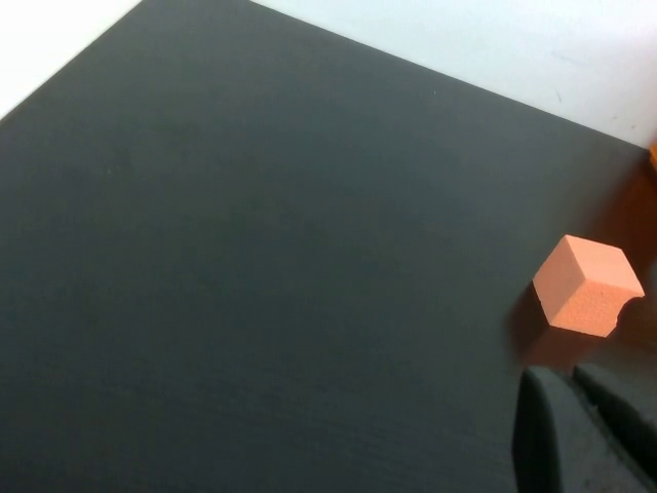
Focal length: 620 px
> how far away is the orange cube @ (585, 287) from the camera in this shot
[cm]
32.2
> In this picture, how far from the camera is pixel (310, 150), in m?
0.397
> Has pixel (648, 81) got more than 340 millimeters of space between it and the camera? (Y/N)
Y.
